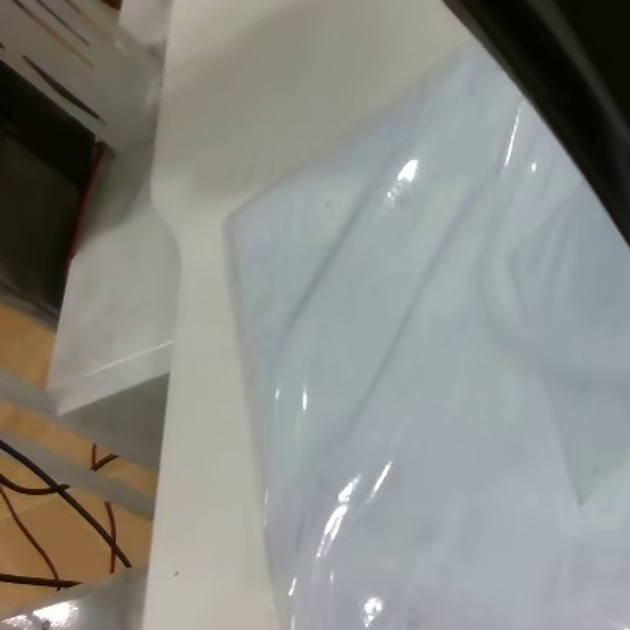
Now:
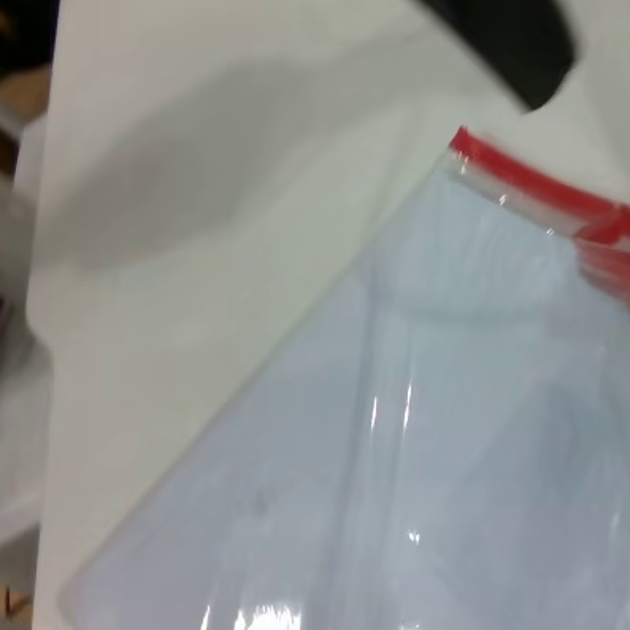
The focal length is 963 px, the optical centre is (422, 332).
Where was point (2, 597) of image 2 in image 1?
[88, 452]
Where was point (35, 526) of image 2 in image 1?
[128, 386]
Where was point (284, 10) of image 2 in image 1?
out of view
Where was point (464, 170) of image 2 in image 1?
out of view
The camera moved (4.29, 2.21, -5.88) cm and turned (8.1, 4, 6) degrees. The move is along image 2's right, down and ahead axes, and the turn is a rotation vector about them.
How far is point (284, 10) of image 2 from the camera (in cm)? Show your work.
In image 1: out of view, so can't triangulate
Estimated depth ≈ 49.6 cm
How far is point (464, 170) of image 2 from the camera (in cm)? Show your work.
In image 1: out of view, so can't triangulate
Estimated depth ≈ 36.7 cm
